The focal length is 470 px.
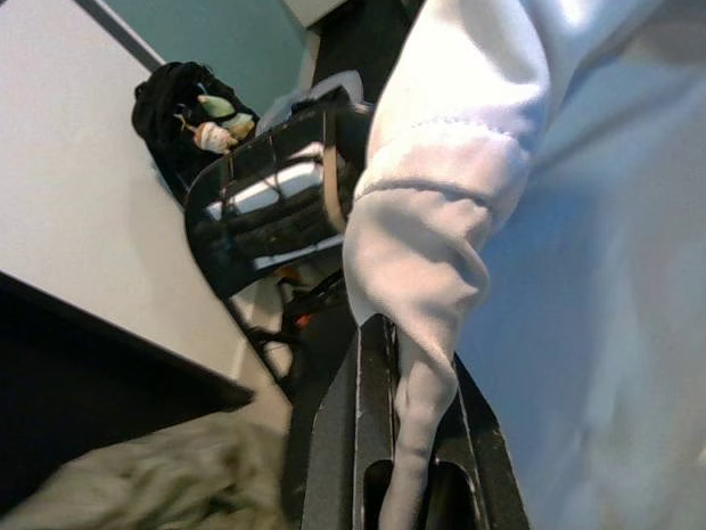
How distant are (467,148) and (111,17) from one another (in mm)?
1473

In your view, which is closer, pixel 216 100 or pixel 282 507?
pixel 282 507

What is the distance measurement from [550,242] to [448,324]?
0.199 ft

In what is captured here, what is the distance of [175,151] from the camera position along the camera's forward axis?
1.110 meters

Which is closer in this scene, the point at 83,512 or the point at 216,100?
the point at 83,512

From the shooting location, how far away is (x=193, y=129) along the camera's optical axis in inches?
42.88

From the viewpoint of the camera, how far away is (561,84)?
10.1cm

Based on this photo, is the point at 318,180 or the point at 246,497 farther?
the point at 246,497

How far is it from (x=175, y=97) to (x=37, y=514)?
2.821 feet

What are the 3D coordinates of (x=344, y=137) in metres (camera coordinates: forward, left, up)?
(0.555, 0.010, 0.154)

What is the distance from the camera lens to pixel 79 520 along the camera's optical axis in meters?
0.722

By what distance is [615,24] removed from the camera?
0.328 ft

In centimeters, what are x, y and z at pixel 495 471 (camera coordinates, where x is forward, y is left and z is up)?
(6.4, -2.0, -2.9)

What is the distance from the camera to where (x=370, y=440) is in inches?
2.62

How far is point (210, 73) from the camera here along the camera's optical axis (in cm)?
118.4

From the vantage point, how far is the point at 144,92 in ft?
3.523

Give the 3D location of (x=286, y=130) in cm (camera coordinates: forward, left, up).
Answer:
(57.7, 8.3, 16.8)

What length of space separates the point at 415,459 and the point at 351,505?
0.45 inches

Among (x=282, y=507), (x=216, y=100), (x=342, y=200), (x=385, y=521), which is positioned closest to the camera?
(x=385, y=521)

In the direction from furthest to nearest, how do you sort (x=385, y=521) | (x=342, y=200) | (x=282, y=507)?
(x=282, y=507), (x=342, y=200), (x=385, y=521)

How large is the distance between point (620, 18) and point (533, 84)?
1.26 inches

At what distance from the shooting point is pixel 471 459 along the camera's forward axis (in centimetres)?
6.5
